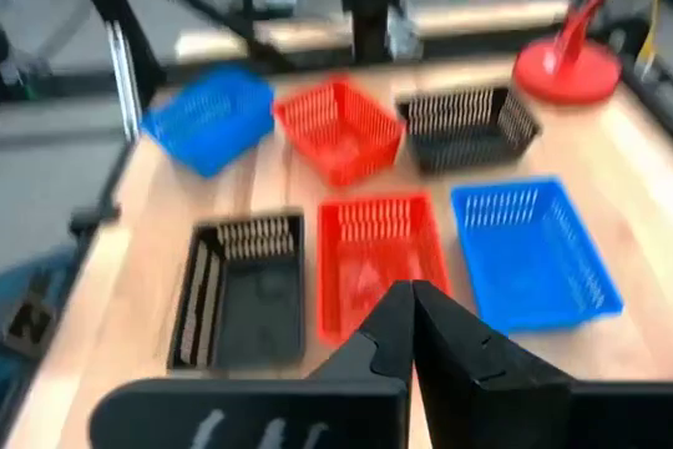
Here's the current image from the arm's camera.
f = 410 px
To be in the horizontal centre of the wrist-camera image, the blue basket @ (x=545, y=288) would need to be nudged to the left.
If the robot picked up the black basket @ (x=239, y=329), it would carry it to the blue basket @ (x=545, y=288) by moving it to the right in the frame.
